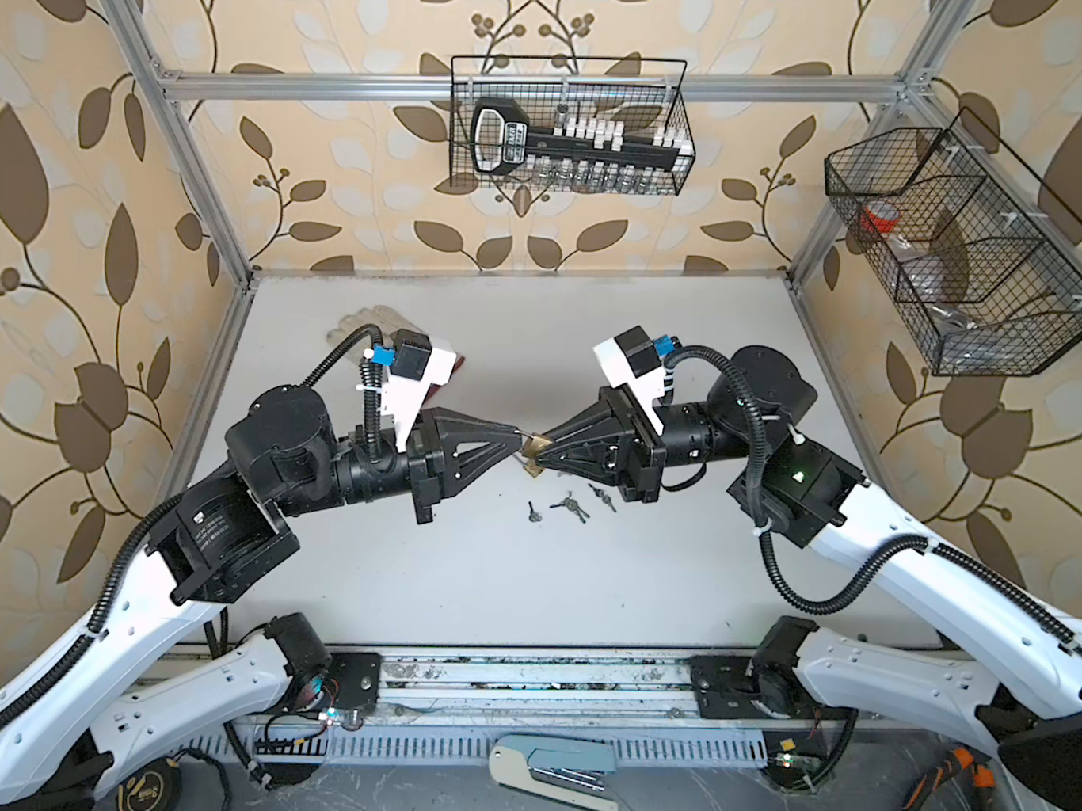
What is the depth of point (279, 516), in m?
0.439
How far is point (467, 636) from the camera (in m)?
0.798
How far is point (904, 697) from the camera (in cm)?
52.9
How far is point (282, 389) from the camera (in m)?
0.431
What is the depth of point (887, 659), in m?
0.566
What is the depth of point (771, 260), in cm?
124.9
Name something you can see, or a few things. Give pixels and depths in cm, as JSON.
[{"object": "black padlock loose keys", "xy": [572, 504], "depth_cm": 90.8}, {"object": "aluminium base rail", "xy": [440, 709], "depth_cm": 73.9}]
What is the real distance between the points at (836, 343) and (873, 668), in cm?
74.5
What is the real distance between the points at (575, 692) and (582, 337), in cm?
52.9
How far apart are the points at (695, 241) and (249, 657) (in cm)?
104.8
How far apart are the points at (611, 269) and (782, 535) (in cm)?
82.6
